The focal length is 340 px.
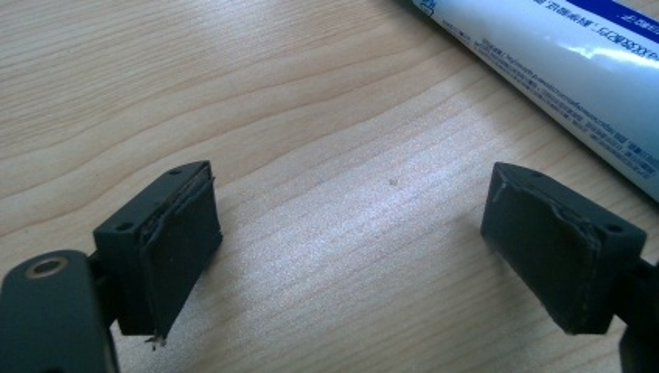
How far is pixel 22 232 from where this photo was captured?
0.10 m

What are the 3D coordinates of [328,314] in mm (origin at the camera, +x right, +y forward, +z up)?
(0, 96, -36)

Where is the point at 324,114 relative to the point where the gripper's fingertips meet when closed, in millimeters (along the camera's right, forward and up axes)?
(-12, 12, 28)

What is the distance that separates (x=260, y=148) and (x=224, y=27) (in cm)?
6.1

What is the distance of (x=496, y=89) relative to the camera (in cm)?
12.9

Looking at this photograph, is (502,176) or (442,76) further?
(442,76)

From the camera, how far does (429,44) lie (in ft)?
0.45

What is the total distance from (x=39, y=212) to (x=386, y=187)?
0.366 ft

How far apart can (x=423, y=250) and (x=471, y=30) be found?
83mm

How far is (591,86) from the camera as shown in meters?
0.10

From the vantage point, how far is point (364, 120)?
0.402ft

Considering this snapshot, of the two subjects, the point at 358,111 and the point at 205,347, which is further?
the point at 358,111

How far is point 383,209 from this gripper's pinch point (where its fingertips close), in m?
0.009

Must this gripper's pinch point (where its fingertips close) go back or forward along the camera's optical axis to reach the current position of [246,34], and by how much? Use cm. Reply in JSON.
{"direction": "forward", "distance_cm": 2.7}

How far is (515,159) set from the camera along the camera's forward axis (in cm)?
11.7

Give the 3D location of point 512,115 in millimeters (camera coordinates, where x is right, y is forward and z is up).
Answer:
(68, 125, 26)

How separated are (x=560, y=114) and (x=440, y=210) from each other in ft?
0.18

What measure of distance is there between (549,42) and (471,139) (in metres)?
0.04

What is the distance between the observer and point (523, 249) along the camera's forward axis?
7.8 cm

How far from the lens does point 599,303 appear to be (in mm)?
61

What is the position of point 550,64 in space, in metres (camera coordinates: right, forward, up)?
(0.071, 0.108, 0.039)

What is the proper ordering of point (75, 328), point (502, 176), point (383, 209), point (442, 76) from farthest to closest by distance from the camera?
point (442, 76)
point (383, 209)
point (502, 176)
point (75, 328)

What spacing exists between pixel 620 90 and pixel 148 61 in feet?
0.53

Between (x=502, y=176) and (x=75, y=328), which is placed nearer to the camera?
(x=75, y=328)

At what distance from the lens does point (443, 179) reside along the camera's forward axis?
114 millimetres

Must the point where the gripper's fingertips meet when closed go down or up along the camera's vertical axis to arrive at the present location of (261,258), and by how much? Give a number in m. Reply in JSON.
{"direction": "down", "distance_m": 0.020}

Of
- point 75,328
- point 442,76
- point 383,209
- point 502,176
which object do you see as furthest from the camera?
point 442,76
